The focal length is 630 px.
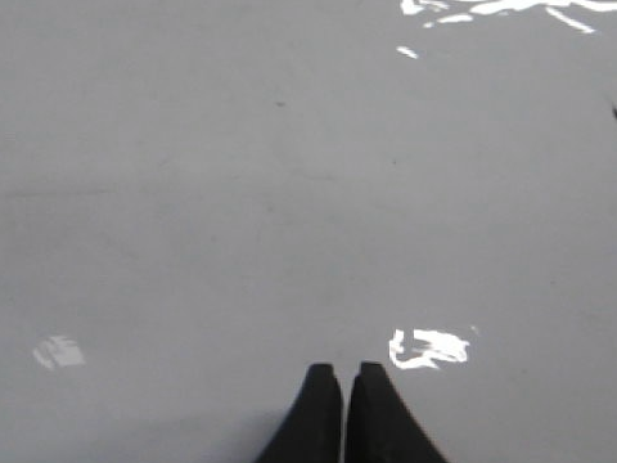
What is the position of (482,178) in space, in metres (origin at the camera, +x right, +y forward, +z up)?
(0.041, 0.148, 0.013)

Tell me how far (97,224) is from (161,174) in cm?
1.9

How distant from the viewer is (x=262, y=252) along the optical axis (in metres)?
0.15

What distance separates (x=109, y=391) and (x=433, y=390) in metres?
0.08

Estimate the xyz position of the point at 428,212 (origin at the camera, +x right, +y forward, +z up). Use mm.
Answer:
(28, 149, 4)

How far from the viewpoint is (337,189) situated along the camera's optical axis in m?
0.15

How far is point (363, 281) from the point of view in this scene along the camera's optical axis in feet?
0.49

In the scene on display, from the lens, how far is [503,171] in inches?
5.81

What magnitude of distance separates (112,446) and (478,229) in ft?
0.33

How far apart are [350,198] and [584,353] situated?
6.5 centimetres

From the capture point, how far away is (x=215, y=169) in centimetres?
15.4

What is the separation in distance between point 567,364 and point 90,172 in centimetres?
12.1

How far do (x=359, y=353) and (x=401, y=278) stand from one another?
20 mm

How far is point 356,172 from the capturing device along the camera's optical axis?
0.15 m

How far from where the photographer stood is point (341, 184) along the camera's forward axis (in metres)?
0.15

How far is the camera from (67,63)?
15.9 cm

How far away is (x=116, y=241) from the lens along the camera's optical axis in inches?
6.09

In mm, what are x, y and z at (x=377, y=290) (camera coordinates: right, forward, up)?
(16, 148, -14)
